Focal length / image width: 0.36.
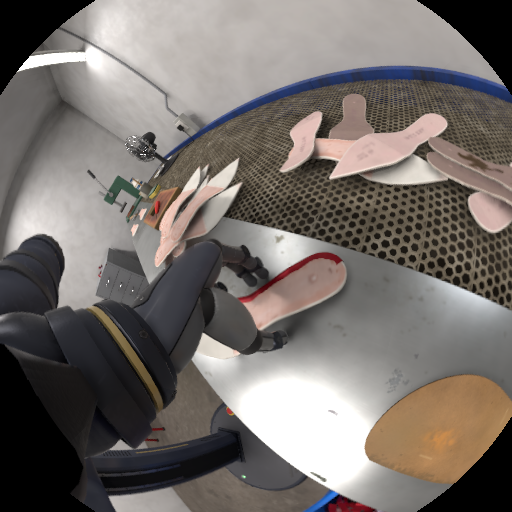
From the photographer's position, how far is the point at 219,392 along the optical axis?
18.8 centimetres

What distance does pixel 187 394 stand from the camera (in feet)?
3.522

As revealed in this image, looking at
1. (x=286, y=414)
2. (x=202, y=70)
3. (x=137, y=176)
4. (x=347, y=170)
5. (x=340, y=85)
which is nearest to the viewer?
(x=286, y=414)

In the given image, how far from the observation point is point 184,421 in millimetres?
969

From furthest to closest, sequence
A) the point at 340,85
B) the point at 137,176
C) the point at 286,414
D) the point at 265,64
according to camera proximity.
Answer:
1. the point at 137,176
2. the point at 265,64
3. the point at 340,85
4. the point at 286,414

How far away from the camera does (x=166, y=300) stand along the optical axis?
76mm

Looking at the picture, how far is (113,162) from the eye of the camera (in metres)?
1.687

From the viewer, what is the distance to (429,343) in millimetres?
89

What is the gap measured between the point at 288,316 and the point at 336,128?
0.298 m

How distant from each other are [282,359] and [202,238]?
0.269 metres

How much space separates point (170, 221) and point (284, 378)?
430 millimetres

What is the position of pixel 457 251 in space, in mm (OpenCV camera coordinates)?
(192, -4, 96)

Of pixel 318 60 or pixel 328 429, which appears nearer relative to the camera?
pixel 328 429

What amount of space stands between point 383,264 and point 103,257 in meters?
2.925

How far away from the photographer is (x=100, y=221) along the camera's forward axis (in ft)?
5.945

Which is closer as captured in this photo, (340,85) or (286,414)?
(286,414)

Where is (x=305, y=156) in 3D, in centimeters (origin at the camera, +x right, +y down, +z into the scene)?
(6.6, -13.3, 21.3)

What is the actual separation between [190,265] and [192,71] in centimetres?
103.0

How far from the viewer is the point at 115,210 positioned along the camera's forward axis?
1928 mm

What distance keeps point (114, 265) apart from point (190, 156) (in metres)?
1.642

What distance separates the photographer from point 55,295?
0.277ft

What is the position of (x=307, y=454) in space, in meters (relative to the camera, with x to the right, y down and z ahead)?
(0.051, 0.198, 0.097)

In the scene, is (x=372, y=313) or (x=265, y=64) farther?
(x=265, y=64)
